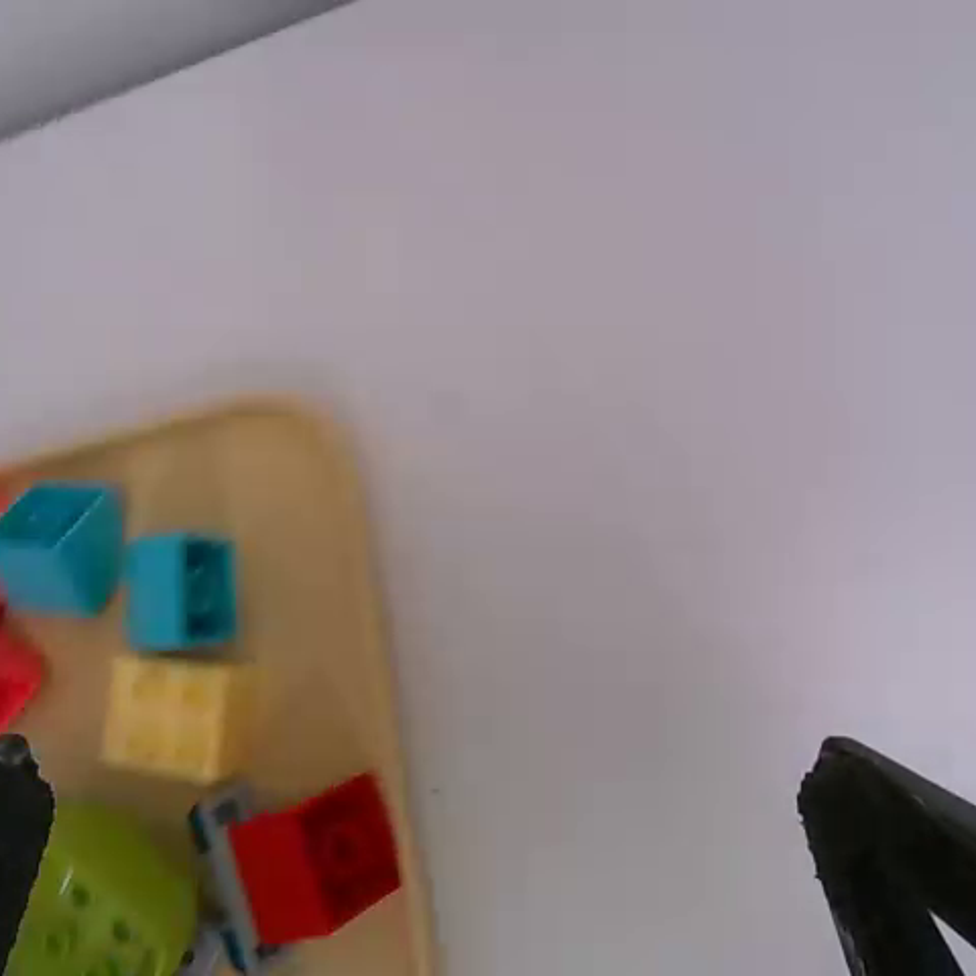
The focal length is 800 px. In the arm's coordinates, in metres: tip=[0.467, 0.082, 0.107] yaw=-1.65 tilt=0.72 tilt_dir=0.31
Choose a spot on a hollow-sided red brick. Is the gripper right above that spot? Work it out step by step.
Hollow-sided red brick: pixel (324, 857)
Where the gripper would land: (572, 711)
Gap right in the image ≈ -0.061 m
Gap up in the image ≈ -0.036 m
Image right, in the arm's axes = (cos(yaw), sin(yaw)) = (cos(-1.65), sin(-1.65)) = (-0.079, -0.997)
Image up, in the arm's axes = (-sin(yaw), cos(yaw)) = (0.997, -0.079)
Move = gap right · image right + gap up · image up = -0.061 · (-0.079, -0.997) + (-0.036) · (0.997, -0.079) = (-0.031, 0.064) m
New position = tip + move = (0.467, 0.082) + (-0.031, 0.064) = (0.436, 0.146) m
Length of the move = √((-0.031)² + 0.064²) = 0.071 m
Lined up (within 0.02 m)? 0.071 ≥ 0.02, so no
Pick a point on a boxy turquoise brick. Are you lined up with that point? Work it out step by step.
Boxy turquoise brick: pixel (181, 594)
Where the gripper would land: (572, 711)
Gap right in the image ≈ -0.102 m
Gap up in the image ≈ 0.032 m
Image right, in the arm's axes = (cos(yaw), sin(yaw)) = (cos(-1.65), sin(-1.65)) = (-0.079, -0.997)
Image up, in the arm's axes = (-sin(yaw), cos(yaw)) = (0.997, -0.079)
Move = gap right · image right + gap up · image up = -0.102 · (-0.079, -0.997) + 0.032 · (0.997, -0.079) = (0.040, 0.099) m
New position = tip + move = (0.467, 0.082) + (0.040, 0.099) = (0.507, 0.181) m
Length of the move = √(0.040² + 0.099²) = 0.107 m
Lined up (within 0.02 m)? 0.107 ≥ 0.02, so no
